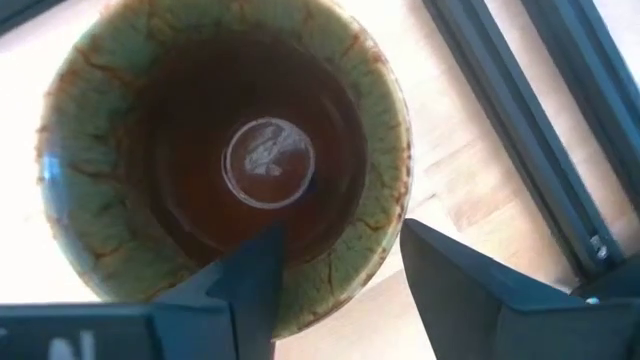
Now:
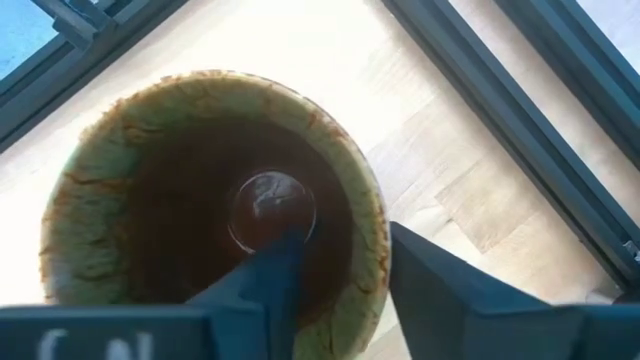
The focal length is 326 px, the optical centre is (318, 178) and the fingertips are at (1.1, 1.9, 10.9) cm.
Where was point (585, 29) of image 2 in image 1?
[595, 29]
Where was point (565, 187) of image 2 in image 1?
[548, 178]
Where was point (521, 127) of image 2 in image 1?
[517, 114]
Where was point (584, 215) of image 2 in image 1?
[560, 207]
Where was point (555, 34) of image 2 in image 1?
[566, 29]
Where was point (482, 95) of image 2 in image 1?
[487, 77]
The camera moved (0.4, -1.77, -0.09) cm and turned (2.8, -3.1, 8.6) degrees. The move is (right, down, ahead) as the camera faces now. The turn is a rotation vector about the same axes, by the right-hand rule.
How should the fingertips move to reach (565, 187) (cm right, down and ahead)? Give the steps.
Match in image 1: (548, 178)
Lens distortion: small
Without the rotation = (548, 178) rotated by (-2.8, 3.1, -8.6) degrees = (574, 157)
Parallax in y = 157 - 187 = -30 px
Pixels from centre = 157 - 178 = -21 px
Depth = (focal length * move down - pixels from centre * move ahead) / parallax = (326 * (-1.77) - (-21) * (-0.09)) / (-30) = (-577.02 - 1.89) / (-30) = -578.91 / (-30) = 19.3 cm
Right of the camera ≈ 14.8 cm
Down from the camera ≈ 0.5 cm
From the fingertips = (right, down, depth) - fingertips = (14.8, 0.5, 19.3) - (1.1, 1.9, 10.9) = (13.7, -1.4, 8.4) cm
Between the fingers? no
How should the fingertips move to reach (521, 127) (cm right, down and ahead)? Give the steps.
Match in image 1: (517, 114)
Lens distortion: small
Without the rotation = (517, 114) rotated by (-2.8, 3.1, -8.6) degrees = (529, 97)
Parallax in y = 97 - 127 = -30 px
Pixels from centre = 97 - 178 = -81 px
Depth = (focal length * move down - pixels from centre * move ahead) / parallax = (326 * (-1.77) - (-81) * (-0.09)) / (-30) = (-577.02 - 7.29) / (-30) = -584.31 / (-30) = 19.5 cm
Right of the camera = (x - centre x) * depth / focal length = (521 - 318) * 19.5 / 326 = 12.1 cm
Down from the camera = (y - centre y) * depth / focal length = (127 - 178) * 19.5 / 326 = -3.1 cm
From the fingertips = (right, down, depth) - fingertips = (12.1, -3.1, 19.5) - (1.1, 1.9, 10.9) = (11.0, -5.0, 8.6) cm
Between the fingers? no
